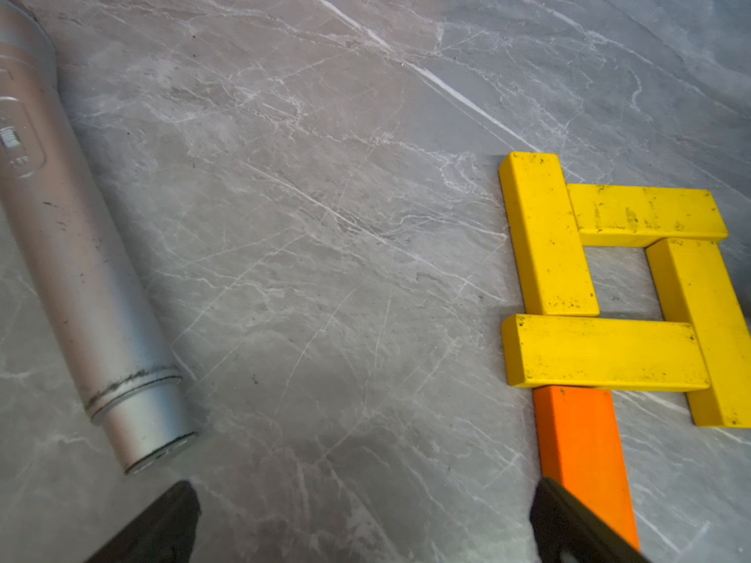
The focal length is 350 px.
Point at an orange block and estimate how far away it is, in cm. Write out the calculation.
Position in the image: (581, 454)
Endpoints: (546, 476), (623, 462)
Apparent span = sqrt((623 - 546)^2 + (476 - 462)^2) = 78 px
True span ≈ 3.2 cm
Depth = focal length * true span / apparent span = 350 * 3.2 / 78 = 14.4 cm
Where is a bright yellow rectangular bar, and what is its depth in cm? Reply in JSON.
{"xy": [698, 298], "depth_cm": 17.5}
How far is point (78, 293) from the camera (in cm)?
12.5
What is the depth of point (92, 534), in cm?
12.7
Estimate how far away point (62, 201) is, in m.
0.135
